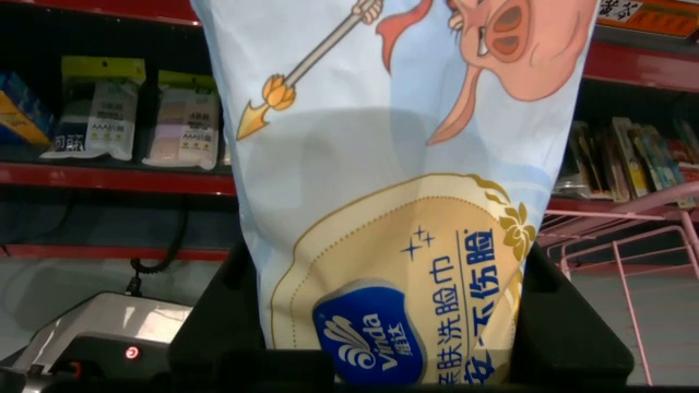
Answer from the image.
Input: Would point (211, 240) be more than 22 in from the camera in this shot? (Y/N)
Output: Y.
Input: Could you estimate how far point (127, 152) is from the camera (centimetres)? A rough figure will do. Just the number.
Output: 66
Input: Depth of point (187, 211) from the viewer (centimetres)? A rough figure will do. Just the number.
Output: 105
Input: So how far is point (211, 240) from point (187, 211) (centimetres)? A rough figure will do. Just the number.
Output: 12
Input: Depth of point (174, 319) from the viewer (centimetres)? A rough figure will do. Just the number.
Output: 86
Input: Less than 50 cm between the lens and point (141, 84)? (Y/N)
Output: N.
